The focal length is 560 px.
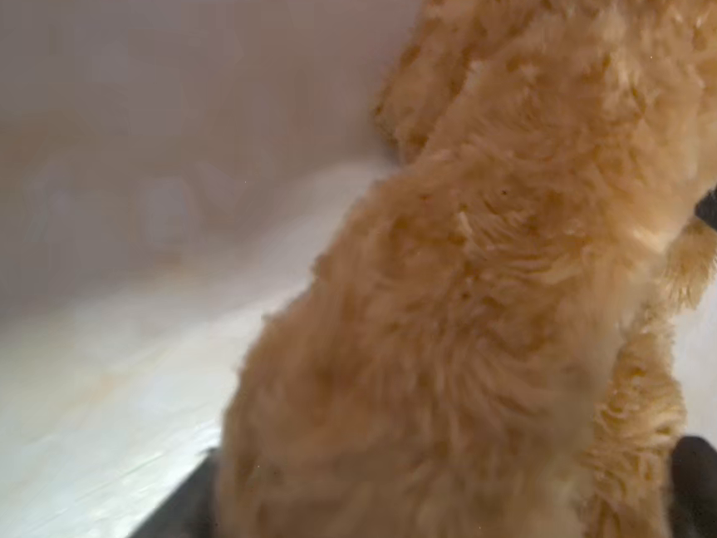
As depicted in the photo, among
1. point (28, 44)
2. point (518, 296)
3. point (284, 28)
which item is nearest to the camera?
point (518, 296)

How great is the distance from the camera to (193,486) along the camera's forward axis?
0.305ft

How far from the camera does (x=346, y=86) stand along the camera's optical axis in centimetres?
16.5

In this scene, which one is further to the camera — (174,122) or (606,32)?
(174,122)

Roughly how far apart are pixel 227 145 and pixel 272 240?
2.8cm

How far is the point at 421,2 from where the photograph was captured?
16.9cm

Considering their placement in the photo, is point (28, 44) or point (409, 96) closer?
point (28, 44)

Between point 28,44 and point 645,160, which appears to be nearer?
point 645,160

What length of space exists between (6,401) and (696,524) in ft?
0.472

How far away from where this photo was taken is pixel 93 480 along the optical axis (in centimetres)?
16.0

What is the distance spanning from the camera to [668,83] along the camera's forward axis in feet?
0.283

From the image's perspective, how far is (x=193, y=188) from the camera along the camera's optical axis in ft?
0.506

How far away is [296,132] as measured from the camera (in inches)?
6.36

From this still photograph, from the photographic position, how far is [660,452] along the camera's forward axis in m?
0.107

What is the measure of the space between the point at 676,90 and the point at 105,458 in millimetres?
154

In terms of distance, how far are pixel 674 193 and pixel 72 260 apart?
0.135 metres

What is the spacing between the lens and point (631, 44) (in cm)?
8.6

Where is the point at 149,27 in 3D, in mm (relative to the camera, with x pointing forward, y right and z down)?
(142, -51, -57)

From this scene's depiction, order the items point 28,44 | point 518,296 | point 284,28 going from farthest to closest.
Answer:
1. point 284,28
2. point 28,44
3. point 518,296

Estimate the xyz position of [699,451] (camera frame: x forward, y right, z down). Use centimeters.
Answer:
(8.7, 5.5, 2.7)

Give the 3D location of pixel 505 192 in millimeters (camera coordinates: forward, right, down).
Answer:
(89, 25, -12)

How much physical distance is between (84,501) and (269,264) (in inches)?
2.61

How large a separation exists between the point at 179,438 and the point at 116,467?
0.015m
